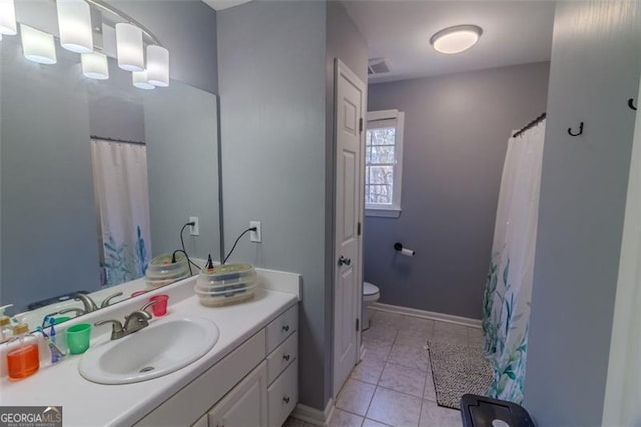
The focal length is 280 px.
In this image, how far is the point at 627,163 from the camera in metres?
0.59

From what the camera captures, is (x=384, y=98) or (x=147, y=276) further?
(x=384, y=98)

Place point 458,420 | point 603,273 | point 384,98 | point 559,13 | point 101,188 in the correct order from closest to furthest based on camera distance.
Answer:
point 603,273
point 559,13
point 101,188
point 458,420
point 384,98

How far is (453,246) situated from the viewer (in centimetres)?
276

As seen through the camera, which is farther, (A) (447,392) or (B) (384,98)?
(B) (384,98)

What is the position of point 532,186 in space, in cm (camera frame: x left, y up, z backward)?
(-130, 16, -173)

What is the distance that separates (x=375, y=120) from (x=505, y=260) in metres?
1.77

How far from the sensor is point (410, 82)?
278cm

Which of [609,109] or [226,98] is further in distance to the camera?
[226,98]

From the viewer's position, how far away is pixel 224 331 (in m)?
1.22

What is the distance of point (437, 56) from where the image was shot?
2281mm

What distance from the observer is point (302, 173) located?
1561 millimetres

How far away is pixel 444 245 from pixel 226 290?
216cm

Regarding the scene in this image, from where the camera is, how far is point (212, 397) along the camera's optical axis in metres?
1.06

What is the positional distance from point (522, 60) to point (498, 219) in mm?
1327

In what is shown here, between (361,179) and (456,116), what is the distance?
4.22 ft

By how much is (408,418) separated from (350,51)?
228cm

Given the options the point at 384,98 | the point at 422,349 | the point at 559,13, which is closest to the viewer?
the point at 559,13

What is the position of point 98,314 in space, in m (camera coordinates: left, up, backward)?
(0.91, -0.41, -1.16)

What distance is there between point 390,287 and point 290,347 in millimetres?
1753

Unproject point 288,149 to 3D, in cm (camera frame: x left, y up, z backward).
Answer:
(18, 36, -158)

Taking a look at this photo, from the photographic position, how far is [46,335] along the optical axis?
979mm

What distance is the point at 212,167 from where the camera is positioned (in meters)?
1.74
